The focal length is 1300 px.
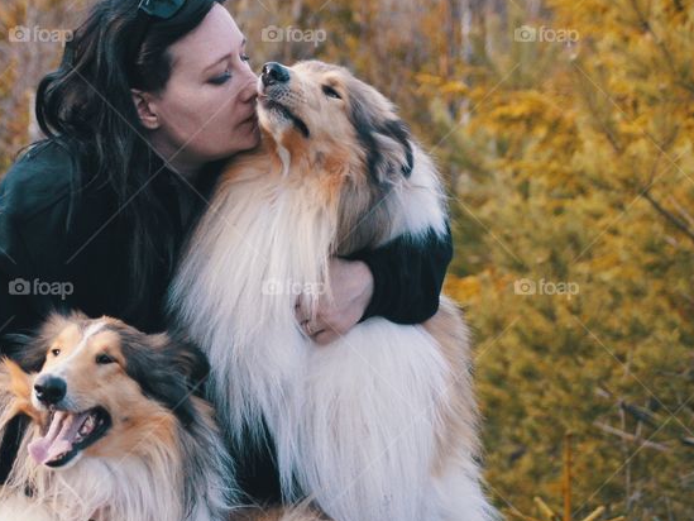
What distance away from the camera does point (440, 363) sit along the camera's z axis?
4.46m

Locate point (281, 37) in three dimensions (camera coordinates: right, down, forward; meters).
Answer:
(-0.70, -2.35, 13.78)

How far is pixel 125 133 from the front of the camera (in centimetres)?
437

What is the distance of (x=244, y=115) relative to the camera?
14.6ft

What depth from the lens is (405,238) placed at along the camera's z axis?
4433 mm

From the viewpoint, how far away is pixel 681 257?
8.05m

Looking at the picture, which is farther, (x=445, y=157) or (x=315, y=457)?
(x=445, y=157)

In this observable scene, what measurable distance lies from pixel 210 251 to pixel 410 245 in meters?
0.68

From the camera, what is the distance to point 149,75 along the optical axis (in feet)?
14.7

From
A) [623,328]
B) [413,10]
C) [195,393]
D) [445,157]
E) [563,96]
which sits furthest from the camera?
[413,10]

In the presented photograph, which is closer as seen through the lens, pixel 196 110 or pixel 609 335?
pixel 196 110

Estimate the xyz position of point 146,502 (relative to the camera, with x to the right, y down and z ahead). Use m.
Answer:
(-0.59, 0.71, 3.74)

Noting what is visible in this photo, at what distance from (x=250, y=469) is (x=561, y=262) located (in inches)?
191

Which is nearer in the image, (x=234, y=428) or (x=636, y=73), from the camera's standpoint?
(x=234, y=428)

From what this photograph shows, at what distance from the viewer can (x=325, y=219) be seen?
169 inches

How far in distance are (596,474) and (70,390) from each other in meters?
4.93

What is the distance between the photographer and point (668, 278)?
8052 mm

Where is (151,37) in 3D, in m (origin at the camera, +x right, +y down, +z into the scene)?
(-0.67, -0.76, 4.45)

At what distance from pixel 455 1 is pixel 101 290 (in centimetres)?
2005

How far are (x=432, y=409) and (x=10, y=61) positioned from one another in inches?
455

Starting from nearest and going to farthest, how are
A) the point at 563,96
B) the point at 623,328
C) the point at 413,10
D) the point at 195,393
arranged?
1. the point at 195,393
2. the point at 623,328
3. the point at 563,96
4. the point at 413,10

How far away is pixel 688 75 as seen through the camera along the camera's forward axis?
8153 mm

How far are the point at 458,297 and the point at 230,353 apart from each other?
21.4 feet
